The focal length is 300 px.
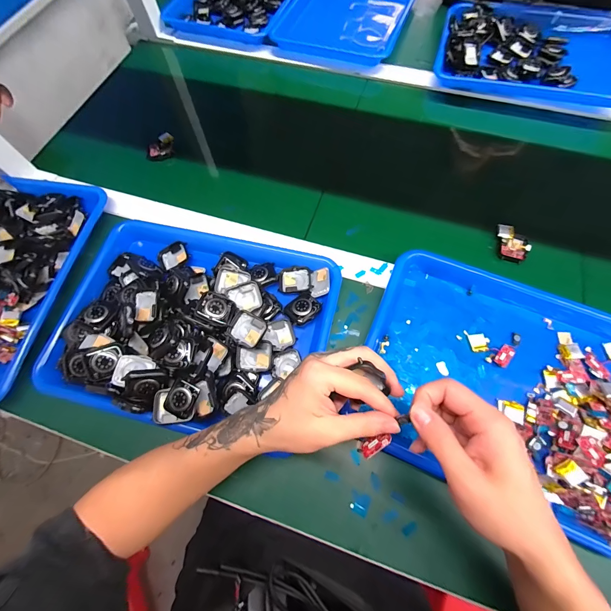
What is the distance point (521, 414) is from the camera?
1.101 feet

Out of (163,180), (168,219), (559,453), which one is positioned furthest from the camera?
(163,180)

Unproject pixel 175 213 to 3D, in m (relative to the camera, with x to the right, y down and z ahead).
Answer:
(-0.225, -0.160, 0.528)

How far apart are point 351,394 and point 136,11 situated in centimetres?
83.2

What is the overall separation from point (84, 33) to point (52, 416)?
1.27 metres

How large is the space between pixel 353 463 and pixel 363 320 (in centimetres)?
17.1

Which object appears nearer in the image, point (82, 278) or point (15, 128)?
point (82, 278)

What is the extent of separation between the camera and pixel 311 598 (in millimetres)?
343

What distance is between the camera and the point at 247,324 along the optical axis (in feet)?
1.22

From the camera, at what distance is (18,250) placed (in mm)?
406

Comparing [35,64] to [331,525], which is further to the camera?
[35,64]

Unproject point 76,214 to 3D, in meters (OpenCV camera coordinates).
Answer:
(-0.339, -0.135, 0.451)

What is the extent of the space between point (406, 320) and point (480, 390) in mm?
117

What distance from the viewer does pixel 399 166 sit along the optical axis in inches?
26.25

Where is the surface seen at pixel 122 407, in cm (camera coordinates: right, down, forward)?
(-19.4, 10.8, 32.3)

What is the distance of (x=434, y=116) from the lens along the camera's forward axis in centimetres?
59.0

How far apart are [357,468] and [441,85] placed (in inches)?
25.45

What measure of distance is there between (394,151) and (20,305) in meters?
0.70

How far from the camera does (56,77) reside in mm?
985

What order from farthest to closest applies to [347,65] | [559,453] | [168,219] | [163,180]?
[163,180] → [347,65] → [168,219] → [559,453]

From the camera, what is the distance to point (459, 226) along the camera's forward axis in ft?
1.65

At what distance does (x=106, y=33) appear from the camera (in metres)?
1.09

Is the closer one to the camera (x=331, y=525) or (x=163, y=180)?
(x=331, y=525)
